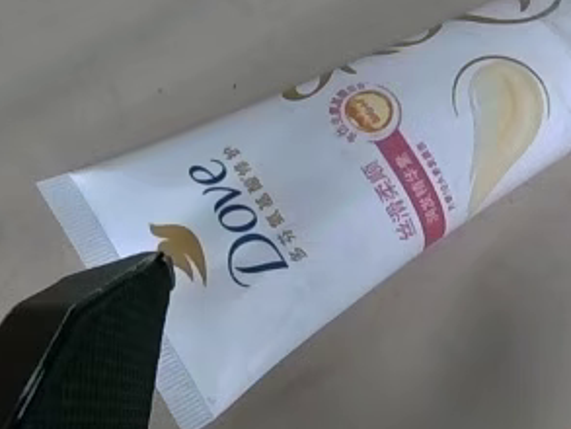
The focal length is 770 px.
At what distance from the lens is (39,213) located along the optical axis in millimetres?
157

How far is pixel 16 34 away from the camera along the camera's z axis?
17.4 centimetres

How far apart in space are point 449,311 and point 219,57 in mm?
79

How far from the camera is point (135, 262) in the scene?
98mm

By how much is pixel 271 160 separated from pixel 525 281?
0.211 feet

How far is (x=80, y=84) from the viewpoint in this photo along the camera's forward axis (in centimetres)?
17.2

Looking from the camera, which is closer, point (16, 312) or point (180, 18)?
point (16, 312)

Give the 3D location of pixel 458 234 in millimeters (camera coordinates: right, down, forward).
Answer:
(39, 5, 172)

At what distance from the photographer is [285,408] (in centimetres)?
14.6

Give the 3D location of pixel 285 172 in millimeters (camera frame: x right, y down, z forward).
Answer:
(0, -8, 155)

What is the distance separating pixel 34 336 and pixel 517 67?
13.1cm

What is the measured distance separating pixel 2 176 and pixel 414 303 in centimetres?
8.8

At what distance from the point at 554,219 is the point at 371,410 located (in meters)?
0.067

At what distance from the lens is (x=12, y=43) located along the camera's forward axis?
17.3 cm

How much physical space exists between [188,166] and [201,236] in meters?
0.015

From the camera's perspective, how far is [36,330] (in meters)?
0.074

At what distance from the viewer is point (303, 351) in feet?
0.500

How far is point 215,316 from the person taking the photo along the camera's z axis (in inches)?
5.69

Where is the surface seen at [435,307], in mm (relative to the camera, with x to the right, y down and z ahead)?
(32, 20, 163)

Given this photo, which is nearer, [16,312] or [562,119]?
[16,312]
